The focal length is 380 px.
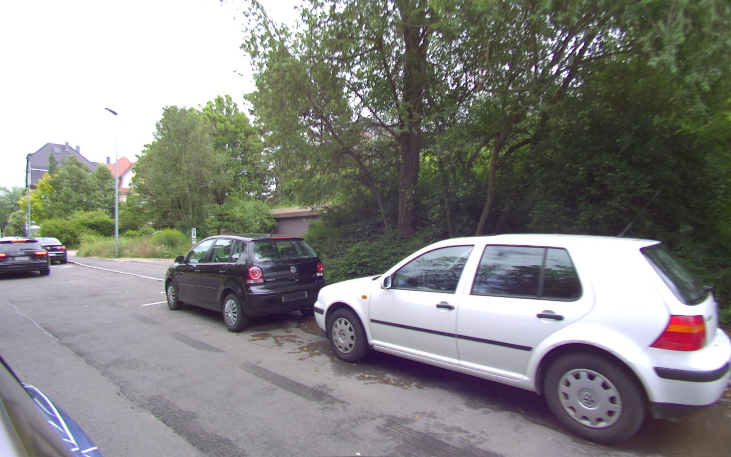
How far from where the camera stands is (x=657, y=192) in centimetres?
537

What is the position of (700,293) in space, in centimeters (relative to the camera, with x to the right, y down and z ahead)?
(218, 41, 243)

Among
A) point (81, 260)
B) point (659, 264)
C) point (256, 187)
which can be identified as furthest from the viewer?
point (256, 187)

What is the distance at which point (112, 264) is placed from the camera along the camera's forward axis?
17789 millimetres

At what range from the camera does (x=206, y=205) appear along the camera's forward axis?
2475 centimetres

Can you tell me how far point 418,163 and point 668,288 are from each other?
6.80 m

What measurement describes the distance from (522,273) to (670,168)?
3419 millimetres

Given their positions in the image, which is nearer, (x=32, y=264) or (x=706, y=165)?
(x=706, y=165)

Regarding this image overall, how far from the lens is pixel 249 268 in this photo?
18.1ft

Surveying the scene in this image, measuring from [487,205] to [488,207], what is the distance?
18.1 inches

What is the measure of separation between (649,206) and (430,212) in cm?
410

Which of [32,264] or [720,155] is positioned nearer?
[720,155]

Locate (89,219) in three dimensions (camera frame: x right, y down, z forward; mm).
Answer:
(-26768, -721, 37585)

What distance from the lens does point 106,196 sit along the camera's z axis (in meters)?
50.4

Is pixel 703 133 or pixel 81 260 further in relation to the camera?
pixel 81 260

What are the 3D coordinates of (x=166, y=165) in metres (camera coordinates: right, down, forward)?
(-12.61, -3.88, 24.72)

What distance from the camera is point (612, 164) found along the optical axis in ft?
18.2

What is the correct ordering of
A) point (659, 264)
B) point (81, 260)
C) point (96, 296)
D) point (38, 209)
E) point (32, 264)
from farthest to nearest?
point (38, 209), point (81, 260), point (32, 264), point (96, 296), point (659, 264)

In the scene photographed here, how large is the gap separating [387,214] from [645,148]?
6.25 metres

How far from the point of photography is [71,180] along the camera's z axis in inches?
1893

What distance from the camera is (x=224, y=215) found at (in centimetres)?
2588

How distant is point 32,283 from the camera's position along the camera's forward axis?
38.8ft

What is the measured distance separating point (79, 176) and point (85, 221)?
58.0 feet
